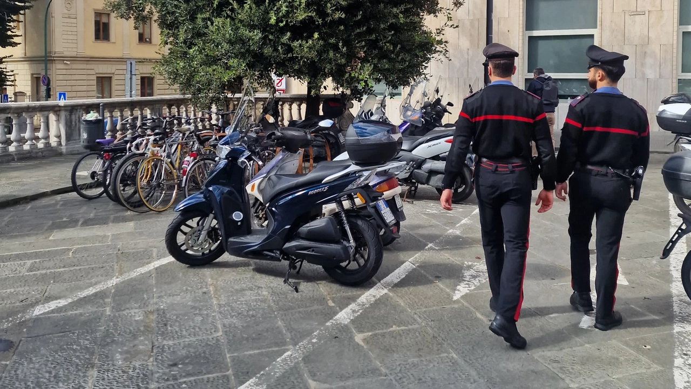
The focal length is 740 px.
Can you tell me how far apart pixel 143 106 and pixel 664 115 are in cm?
1123

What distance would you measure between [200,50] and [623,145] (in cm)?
779

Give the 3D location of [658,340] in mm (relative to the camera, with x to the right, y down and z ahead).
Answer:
(1802, 843, 4254)

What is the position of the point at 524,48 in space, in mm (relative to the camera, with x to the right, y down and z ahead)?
(4647, -3799, 19172)

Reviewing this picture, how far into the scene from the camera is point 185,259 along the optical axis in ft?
19.4

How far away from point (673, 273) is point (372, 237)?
7.97ft

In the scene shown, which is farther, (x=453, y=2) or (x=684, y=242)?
(x=453, y=2)

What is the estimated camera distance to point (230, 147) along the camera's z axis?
5.87m

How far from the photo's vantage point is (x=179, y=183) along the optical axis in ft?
28.6

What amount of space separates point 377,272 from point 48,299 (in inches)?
93.9

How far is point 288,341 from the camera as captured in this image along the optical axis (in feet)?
14.1

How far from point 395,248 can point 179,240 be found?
1.87 metres

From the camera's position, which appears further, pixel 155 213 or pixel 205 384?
pixel 155 213

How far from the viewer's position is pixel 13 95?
142ft

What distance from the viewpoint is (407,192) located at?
915cm

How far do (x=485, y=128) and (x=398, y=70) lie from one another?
705 cm

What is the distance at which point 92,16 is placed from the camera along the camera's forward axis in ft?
145

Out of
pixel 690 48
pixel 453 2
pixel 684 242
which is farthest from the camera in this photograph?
pixel 690 48

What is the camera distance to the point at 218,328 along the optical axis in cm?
452

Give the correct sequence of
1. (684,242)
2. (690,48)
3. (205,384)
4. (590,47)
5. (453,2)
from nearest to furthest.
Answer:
(205,384)
(590,47)
(684,242)
(453,2)
(690,48)

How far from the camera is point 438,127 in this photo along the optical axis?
10.4 m

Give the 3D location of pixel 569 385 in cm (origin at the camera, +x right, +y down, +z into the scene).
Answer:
(110, 94, 364)
